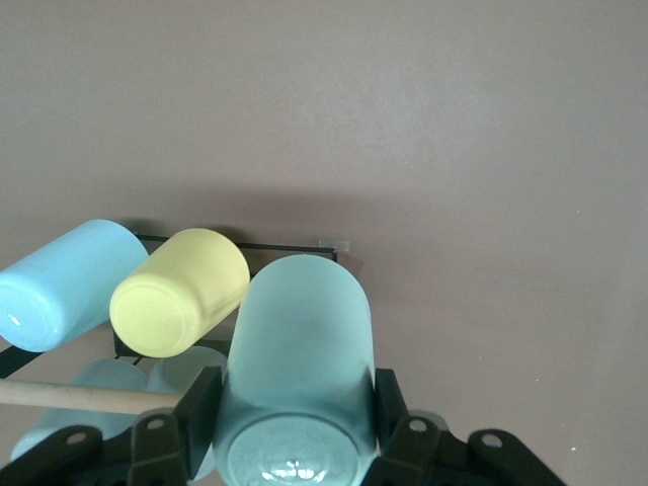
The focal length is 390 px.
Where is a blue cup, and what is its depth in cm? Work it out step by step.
Position in the image: (57, 291)
Edges: (46, 245), (93, 327)
Span in the image = sqrt((93 - 46)**2 + (327 - 245)**2) = 95 px
Real span ~ 6.4 cm
Distance from the camera = focal length * real span / span in the image = 390 * 6.4 / 95 = 26.3 cm
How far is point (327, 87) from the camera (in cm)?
35.5
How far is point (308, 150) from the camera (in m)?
0.368
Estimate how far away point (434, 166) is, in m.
0.369
